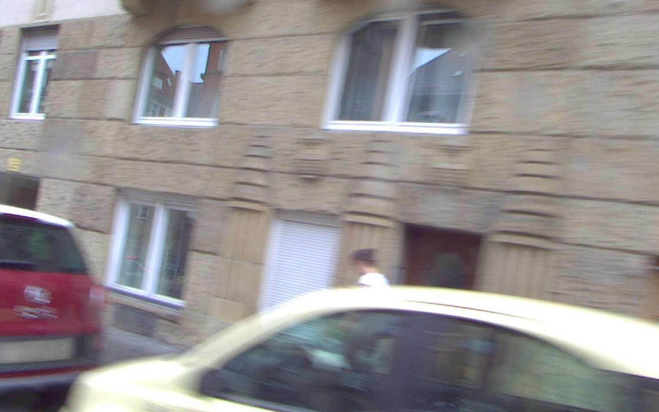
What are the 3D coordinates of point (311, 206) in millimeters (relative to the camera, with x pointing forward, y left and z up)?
(7547, 226, -12)

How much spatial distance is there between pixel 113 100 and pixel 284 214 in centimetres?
414

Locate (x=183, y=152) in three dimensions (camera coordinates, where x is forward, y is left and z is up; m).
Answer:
(8.92, 2.24, 0.77)

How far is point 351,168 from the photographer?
290 inches

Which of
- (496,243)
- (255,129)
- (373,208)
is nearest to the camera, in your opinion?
(496,243)

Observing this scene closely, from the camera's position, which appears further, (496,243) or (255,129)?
(255,129)

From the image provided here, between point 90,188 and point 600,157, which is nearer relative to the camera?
point 600,157

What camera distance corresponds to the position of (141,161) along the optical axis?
9438mm

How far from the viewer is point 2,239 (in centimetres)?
399

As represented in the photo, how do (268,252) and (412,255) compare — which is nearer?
(412,255)

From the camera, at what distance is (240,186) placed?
8003 mm

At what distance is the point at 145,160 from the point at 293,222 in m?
3.05

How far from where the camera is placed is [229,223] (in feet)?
26.7

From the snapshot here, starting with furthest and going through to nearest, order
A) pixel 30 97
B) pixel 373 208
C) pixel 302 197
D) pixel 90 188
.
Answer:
pixel 30 97 > pixel 90 188 > pixel 302 197 > pixel 373 208

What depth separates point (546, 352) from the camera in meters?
1.96

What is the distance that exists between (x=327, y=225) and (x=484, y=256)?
2.08 meters

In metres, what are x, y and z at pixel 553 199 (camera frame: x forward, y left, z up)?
(6.01, -2.34, 0.06)

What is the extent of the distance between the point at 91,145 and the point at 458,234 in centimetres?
667

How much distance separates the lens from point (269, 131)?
26.7ft

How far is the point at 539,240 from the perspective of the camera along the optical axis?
230 inches

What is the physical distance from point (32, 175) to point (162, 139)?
11.3 feet

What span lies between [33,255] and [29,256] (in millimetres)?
36

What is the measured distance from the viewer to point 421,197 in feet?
22.2
